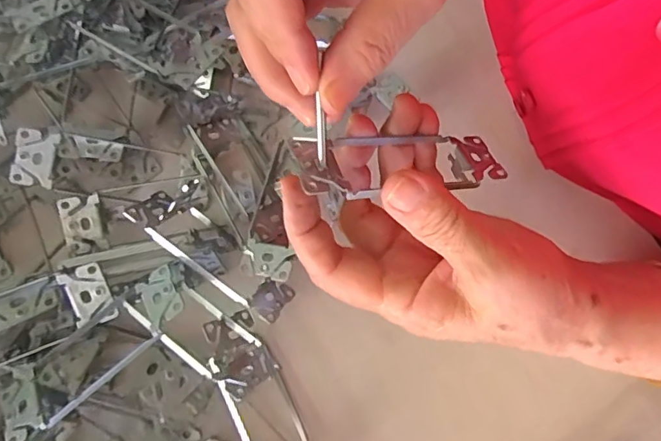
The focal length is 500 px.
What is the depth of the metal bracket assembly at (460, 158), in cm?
24.1
